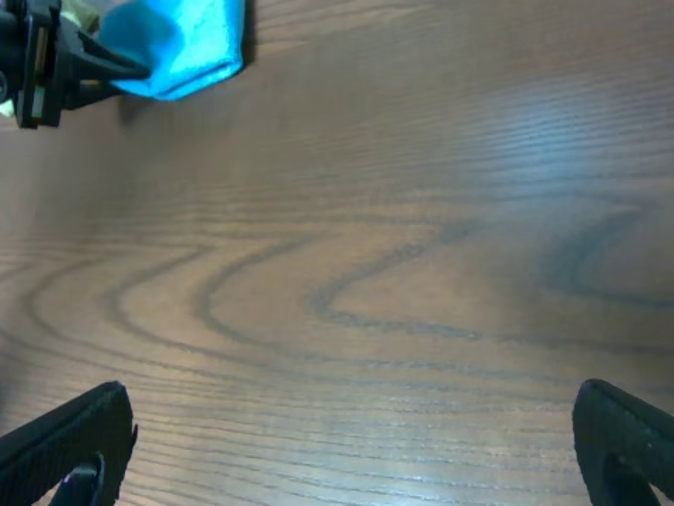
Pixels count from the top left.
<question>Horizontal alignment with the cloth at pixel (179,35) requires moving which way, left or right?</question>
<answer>From what I can see, left.</answer>
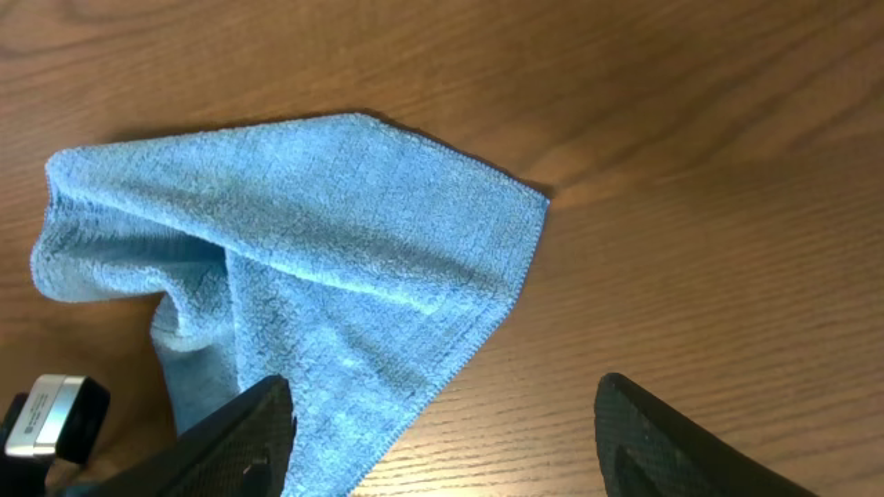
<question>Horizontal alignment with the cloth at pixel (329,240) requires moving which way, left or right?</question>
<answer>From what I can see, left.</answer>
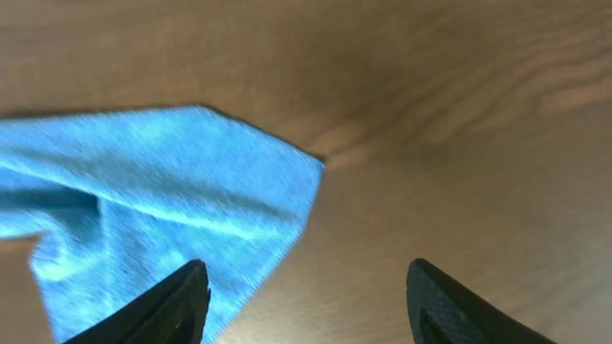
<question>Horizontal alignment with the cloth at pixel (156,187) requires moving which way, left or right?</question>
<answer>From what I can see, left.</answer>
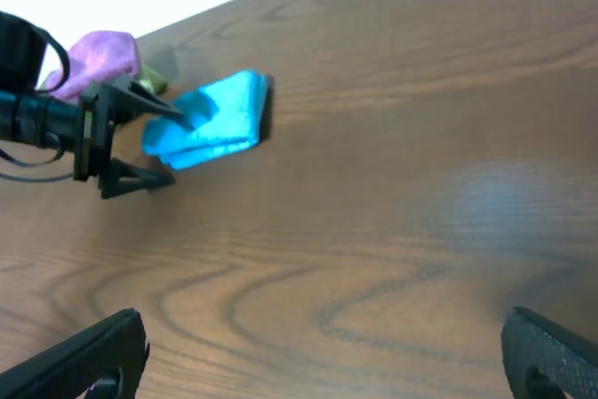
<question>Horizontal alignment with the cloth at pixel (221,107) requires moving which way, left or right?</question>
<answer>From what I can see, left.</answer>
